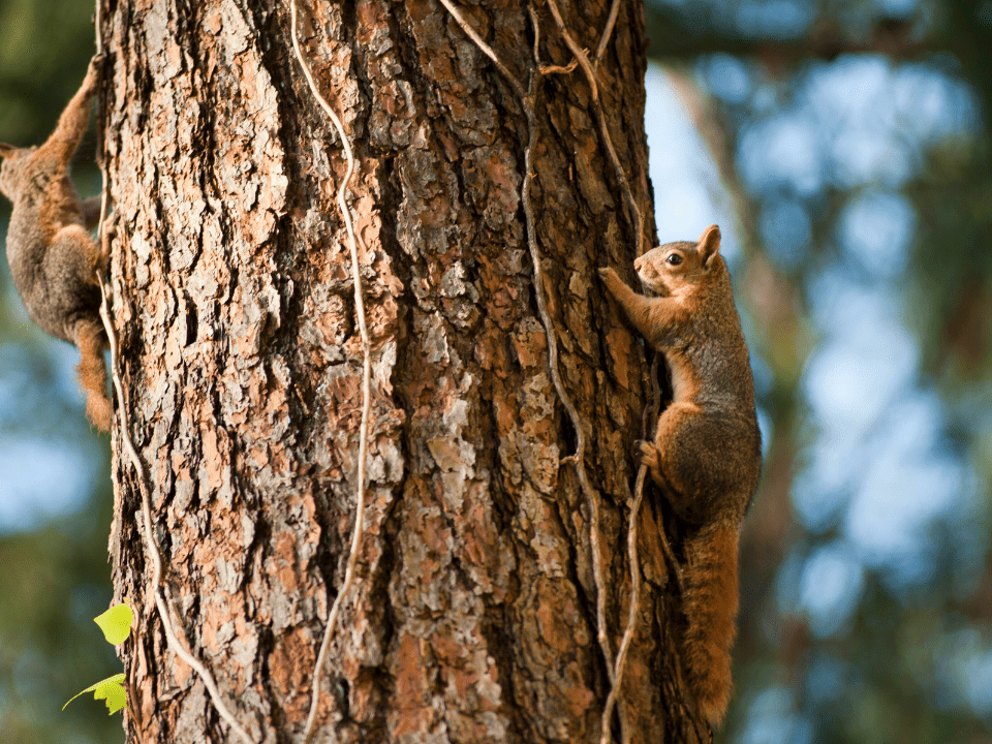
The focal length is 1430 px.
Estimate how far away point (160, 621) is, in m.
1.010
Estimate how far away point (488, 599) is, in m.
0.960
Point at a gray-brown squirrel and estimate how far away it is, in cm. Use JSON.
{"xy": [699, 439], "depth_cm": 121.1}
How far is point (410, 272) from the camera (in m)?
1.024
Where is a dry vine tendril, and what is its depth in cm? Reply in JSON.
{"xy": [136, 457], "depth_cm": 106.3}
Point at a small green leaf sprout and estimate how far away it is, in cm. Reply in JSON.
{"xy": [113, 636], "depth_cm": 104.2}
